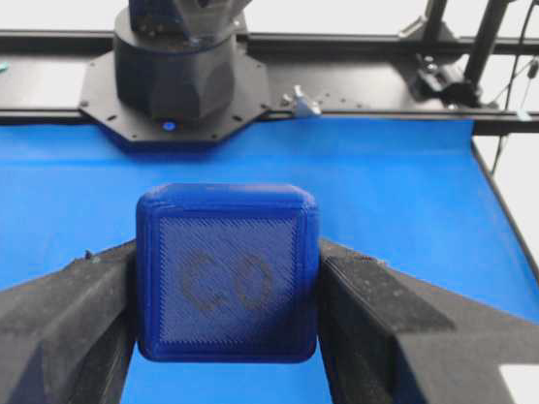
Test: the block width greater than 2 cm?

yes

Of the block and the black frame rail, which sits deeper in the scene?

black frame rail

